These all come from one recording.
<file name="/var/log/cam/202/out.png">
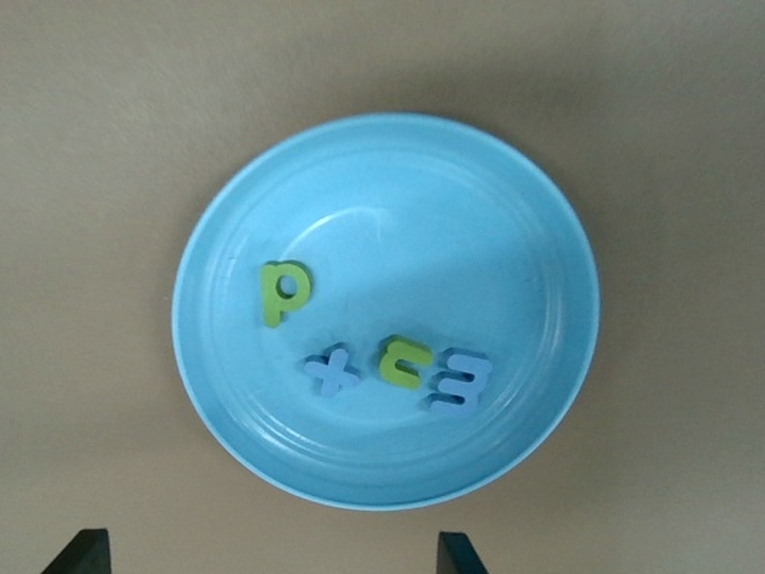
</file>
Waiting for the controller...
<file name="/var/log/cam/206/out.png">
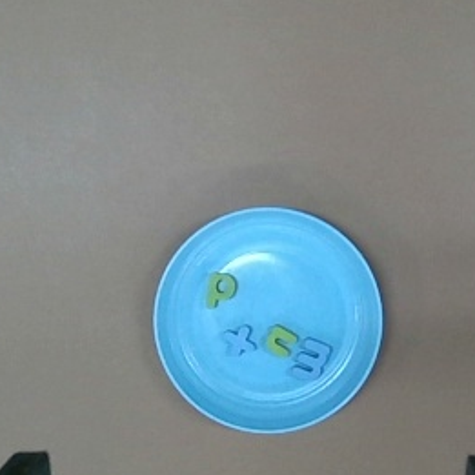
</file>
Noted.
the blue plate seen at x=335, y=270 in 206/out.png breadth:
8 inches
